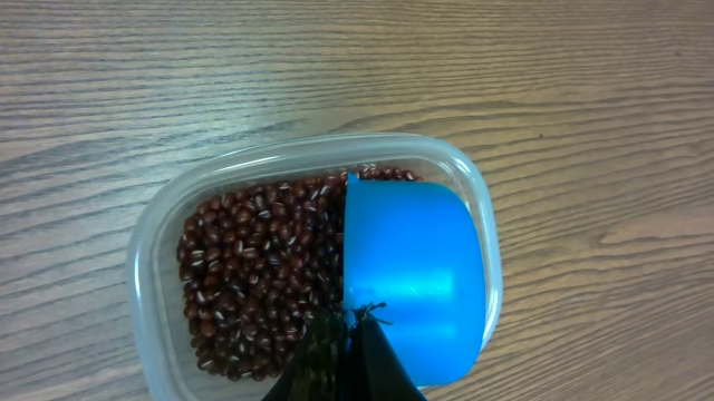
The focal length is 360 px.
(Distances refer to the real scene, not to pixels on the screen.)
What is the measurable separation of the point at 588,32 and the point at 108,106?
1.153ft

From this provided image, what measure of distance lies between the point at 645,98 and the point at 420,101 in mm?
229

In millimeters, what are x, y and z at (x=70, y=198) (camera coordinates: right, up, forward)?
(-142, 0, 180)

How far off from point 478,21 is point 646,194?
220mm

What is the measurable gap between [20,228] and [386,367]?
0.200 meters

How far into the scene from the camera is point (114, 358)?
0.186m

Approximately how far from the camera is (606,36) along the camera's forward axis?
304 millimetres

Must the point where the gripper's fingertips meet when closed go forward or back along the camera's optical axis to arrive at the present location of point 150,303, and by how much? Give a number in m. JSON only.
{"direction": "forward", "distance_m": 0.035}

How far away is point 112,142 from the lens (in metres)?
0.185

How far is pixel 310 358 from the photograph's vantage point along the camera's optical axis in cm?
6.7

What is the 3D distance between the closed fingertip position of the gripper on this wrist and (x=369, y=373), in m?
0.034

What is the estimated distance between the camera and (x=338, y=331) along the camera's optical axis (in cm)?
7.8

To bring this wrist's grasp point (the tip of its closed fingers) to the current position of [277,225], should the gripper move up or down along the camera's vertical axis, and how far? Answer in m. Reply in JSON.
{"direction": "up", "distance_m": 0.022}

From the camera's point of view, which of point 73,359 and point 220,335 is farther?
point 73,359

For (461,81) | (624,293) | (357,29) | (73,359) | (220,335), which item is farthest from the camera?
(624,293)

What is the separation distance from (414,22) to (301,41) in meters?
0.080

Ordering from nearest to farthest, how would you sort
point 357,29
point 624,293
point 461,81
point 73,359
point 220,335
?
1. point 220,335
2. point 73,359
3. point 357,29
4. point 461,81
5. point 624,293

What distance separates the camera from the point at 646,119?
32.0 centimetres

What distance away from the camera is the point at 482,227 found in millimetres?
178

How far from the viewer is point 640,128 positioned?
0.317 meters

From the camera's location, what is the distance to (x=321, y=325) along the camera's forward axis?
81 millimetres

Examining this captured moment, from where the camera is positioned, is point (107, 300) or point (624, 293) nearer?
point (107, 300)

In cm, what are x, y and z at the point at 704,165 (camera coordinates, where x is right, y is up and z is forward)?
(33.8, 3.2, 34.6)

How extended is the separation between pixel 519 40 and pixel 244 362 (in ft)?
0.930

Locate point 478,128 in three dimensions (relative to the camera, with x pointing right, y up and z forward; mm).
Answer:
(89, 50, 260)

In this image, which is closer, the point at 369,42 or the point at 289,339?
the point at 289,339

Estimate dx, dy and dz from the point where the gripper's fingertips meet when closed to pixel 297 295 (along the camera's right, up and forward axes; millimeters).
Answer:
(-26, -10, 73)
